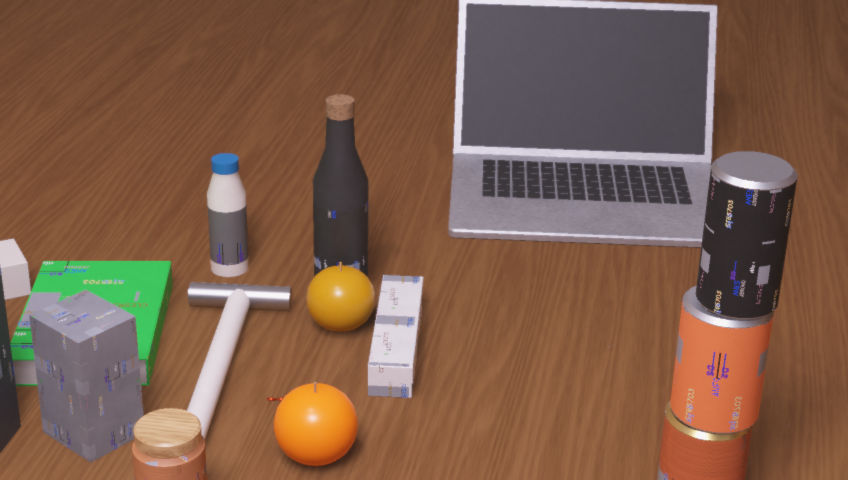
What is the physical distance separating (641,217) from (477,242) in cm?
20.9

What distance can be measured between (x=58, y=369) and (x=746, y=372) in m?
0.609

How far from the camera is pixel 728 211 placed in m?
1.125

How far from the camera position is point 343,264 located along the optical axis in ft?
5.218

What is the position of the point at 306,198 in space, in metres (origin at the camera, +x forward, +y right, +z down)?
(1.851, -0.149, -0.052)

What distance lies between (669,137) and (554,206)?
0.230m

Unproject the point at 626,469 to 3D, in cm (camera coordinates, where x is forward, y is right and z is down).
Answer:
(135.5, 18.8, 21.3)

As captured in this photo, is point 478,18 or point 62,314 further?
point 478,18

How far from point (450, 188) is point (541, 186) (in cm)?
11.7

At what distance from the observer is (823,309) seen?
162.7cm

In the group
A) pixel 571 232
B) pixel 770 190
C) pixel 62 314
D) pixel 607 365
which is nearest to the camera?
pixel 770 190

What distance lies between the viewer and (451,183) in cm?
187.6

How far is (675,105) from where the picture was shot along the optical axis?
6.391ft

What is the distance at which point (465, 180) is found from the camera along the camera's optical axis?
188.0 cm

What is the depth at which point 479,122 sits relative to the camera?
1956mm

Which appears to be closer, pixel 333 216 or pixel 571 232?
pixel 333 216

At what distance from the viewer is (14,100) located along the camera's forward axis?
2119 mm
